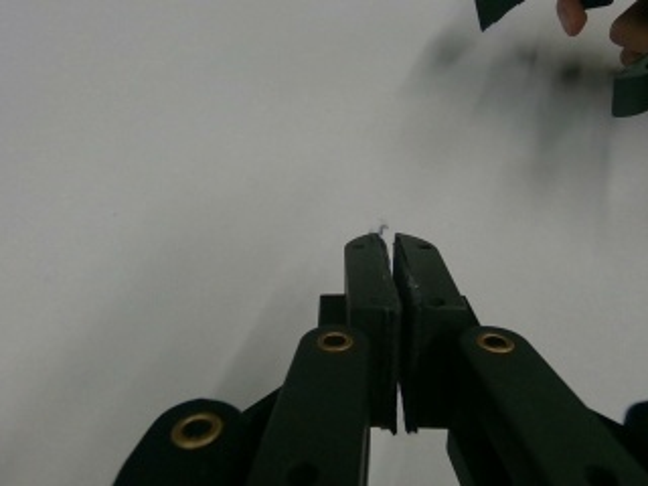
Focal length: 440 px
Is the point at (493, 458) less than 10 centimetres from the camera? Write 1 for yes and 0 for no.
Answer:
1
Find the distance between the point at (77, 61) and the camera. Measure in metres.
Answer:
0.249 metres.
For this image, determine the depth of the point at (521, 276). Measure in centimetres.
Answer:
18.4 centimetres.
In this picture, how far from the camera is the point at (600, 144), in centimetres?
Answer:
24.1 centimetres.
